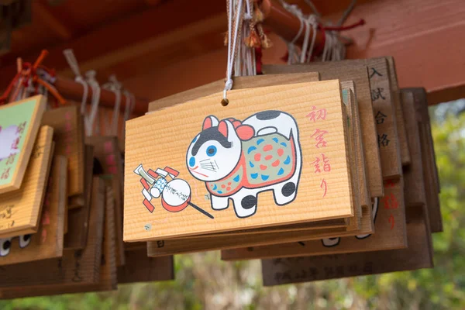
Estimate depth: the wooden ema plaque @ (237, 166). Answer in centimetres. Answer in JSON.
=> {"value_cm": 51.0}
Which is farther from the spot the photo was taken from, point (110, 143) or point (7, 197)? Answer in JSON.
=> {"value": "point (110, 143)"}
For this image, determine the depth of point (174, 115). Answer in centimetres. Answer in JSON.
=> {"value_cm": 54.0}
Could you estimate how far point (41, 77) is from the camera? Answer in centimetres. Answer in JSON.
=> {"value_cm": 74.6}
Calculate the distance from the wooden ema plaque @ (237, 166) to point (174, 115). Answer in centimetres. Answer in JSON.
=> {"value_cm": 6.1}
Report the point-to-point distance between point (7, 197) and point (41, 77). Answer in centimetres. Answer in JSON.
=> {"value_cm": 17.3}
